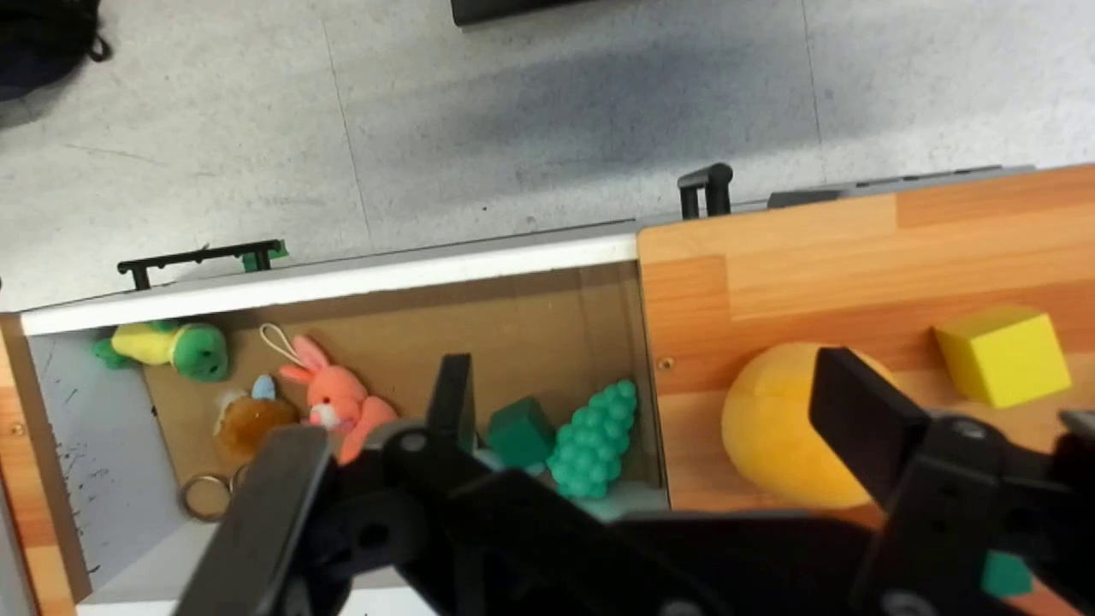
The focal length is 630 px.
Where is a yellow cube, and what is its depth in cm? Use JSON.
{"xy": [1006, 358], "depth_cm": 23.4}
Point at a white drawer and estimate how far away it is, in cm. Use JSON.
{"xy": [341, 287], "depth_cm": 31.1}
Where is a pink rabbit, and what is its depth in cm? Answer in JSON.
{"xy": [339, 397], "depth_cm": 37.7}
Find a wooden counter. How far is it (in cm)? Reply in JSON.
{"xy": [786, 275], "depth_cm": 26.8}
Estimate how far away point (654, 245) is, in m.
0.274
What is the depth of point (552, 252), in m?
0.294
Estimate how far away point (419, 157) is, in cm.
84.7
